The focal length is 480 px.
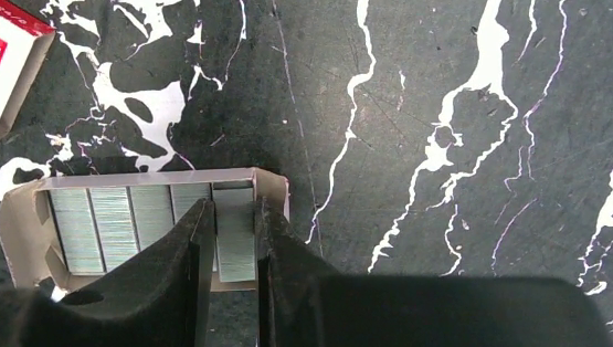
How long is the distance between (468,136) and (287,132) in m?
0.057

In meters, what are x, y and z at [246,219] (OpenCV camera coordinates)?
(-0.020, 0.015, 0.157)

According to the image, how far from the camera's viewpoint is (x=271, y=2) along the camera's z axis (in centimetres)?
13.0

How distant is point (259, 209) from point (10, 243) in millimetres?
87

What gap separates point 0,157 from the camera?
0.469 feet

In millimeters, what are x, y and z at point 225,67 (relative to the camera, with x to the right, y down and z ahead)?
(-24, -31, 137)

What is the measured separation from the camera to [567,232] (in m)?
0.175

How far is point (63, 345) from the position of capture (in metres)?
0.043

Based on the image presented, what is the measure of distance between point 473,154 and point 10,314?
0.145 meters

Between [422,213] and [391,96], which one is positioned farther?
[422,213]

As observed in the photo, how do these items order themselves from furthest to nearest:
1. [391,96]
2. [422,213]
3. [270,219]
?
1. [422,213]
2. [391,96]
3. [270,219]

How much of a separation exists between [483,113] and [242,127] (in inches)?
2.90

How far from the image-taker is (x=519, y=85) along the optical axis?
148 mm

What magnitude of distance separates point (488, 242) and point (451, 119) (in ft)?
0.164

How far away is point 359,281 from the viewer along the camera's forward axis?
0.115 feet

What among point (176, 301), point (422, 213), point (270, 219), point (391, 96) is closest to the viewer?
point (176, 301)

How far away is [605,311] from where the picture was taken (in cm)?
19.4

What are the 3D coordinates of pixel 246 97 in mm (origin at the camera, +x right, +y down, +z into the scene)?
(-18, -23, 142)

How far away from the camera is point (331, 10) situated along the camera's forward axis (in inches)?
5.22

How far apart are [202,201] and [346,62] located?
58 mm

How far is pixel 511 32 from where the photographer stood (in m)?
0.140

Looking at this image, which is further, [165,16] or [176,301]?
[165,16]

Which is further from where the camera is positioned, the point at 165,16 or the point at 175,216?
the point at 175,216
